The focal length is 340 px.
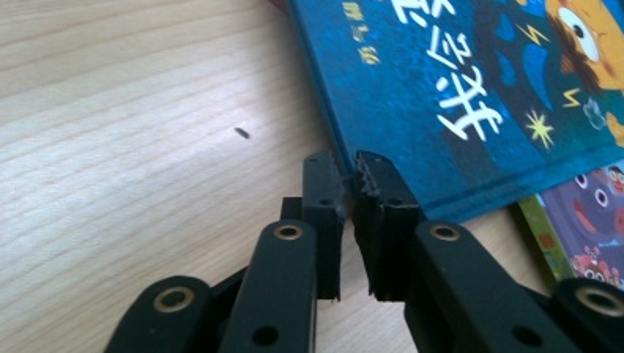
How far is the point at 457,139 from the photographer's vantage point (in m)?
0.12

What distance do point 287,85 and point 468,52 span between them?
0.08m

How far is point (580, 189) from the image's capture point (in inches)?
6.73

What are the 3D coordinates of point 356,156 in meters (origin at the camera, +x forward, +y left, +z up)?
(0.101, -0.013, 0.006)

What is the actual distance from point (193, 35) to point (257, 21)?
0.03 meters

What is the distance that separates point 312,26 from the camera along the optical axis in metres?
0.11

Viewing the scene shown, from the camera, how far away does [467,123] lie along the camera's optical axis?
0.13 m

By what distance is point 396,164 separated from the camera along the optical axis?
0.10 meters

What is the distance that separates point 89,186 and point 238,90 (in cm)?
6.2

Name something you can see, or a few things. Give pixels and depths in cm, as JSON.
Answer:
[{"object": "blue picture book", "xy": [464, 81], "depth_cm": 13.4}]

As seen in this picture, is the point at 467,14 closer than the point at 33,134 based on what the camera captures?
No

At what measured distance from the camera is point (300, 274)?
2.37 inches

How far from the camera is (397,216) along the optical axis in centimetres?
7.6

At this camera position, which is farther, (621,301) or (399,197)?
(399,197)

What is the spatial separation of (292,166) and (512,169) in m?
0.09

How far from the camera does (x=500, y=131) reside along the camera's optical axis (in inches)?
5.31

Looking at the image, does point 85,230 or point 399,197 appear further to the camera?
point 85,230

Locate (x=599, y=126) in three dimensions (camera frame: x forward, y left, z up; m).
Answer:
(0.171, -0.145, 0.025)
